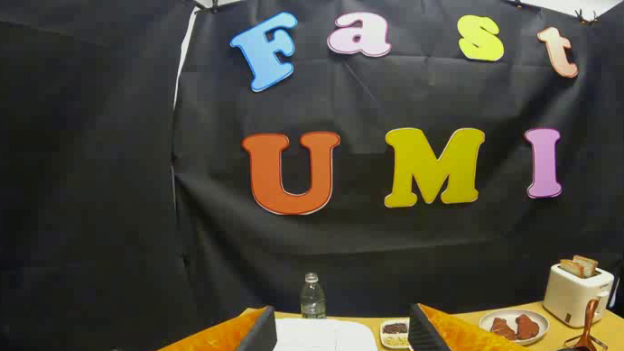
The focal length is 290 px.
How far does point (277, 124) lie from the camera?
980 mm

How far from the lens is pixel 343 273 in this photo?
944mm

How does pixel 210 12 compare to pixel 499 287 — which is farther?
pixel 210 12

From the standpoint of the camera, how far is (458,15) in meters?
0.883

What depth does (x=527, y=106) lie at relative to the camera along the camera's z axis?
83.2cm

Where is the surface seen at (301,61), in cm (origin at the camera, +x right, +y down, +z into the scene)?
(-5.1, -47.0, 98.0)

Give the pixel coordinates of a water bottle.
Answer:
[312,298]

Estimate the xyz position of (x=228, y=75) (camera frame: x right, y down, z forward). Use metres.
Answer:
(-0.332, -0.433, 1.016)

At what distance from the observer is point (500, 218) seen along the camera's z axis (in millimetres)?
878

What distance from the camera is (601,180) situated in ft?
2.441

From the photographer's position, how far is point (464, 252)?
2.943ft

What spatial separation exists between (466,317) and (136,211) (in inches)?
43.65

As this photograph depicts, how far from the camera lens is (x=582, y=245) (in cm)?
77.1

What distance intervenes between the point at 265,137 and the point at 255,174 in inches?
5.81

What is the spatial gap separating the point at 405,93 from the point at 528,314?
0.913 m

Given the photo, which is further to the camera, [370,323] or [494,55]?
[494,55]

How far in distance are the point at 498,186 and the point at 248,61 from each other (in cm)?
106.6

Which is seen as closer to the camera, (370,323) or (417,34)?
(370,323)
